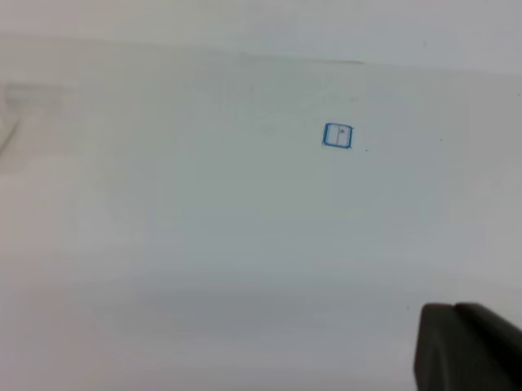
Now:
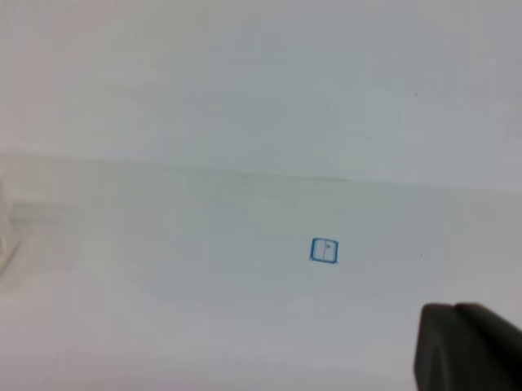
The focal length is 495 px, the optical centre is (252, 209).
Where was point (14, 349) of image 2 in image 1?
[19, 227]
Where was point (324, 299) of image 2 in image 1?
[335, 184]
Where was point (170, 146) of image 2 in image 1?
[172, 23]
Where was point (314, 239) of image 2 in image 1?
[327, 124]
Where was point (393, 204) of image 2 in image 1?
[412, 88]
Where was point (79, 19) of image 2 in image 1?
out of view
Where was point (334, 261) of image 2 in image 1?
[348, 147]
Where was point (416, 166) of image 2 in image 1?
[440, 47]
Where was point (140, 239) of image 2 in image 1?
[144, 122]
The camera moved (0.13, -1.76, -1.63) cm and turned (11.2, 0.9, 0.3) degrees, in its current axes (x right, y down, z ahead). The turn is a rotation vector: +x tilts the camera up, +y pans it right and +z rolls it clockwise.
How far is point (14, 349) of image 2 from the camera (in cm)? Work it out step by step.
Same point in image 1: (19, 227)
Lens distortion: small
Without the rotation = (19, 227) rotated by (-11.2, -0.9, -0.3) degrees = (3, 328)
Disparity in y = 328 − 349 = -21 px
Pixels from centre = 328 − 209 = 119 px
Depth = (focal length × move down − pixels from centre × move ahead) / disparity = (495 × (-1.76) − 119 × (-1.63)) / (-21) = (-871.2 − (-193.97)) / (-21) = -677.23 / (-21) = 32.2 cm
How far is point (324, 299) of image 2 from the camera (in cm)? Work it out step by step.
Same point in image 1: (335, 184)
Lens distortion: small
Without the rotation = (335, 184) rotated by (-11.2, -0.9, -0.3) degrees = (328, 281)
Disparity in y = 281 − 299 = -18 px
Pixels from centre = 281 − 209 = 72 px
Depth = (focal length × move down − pixels from centre × move ahead) / disparity = (495 × (-1.76) − 72 × (-1.63)) / (-18) = (-871.2 − (-117.36)) / (-18) = -753.84 / (-18) = 41.9 cm
